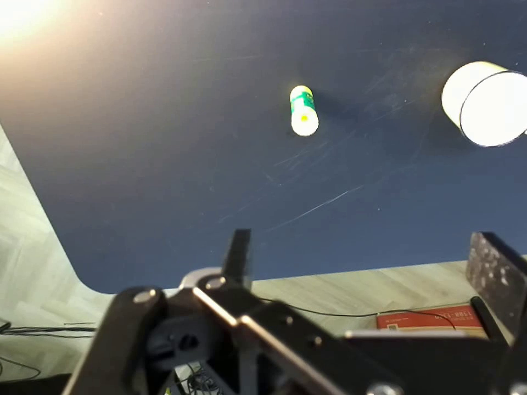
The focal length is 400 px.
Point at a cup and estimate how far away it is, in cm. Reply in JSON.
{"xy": [489, 92], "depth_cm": 48.0}
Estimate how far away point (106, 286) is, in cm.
74.6
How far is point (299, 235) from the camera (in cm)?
69.2
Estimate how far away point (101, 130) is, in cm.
59.6
